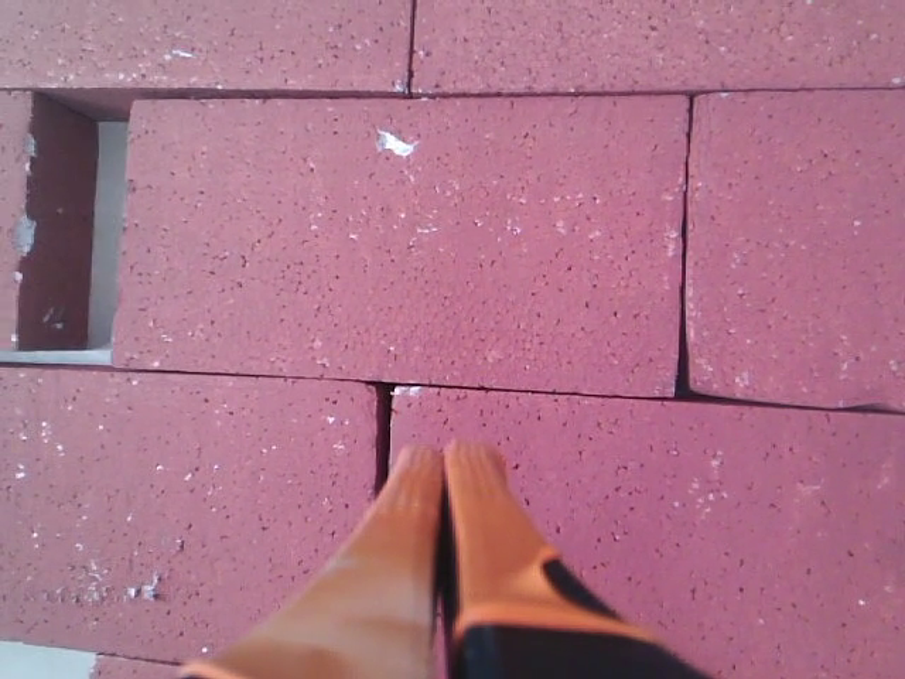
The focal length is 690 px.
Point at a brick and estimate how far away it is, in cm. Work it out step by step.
Location: (796, 283)
Endpoints: (795, 94), (795, 403)
Apparent size = 403 - 94 = 309 px
Actual size ≈ 11.6 cm
Depth = focal length · actual size / apparent size = 690 · 11.6 / 309 = 25.9 cm
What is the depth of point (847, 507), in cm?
25.4
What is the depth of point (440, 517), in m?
0.093
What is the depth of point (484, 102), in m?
0.286
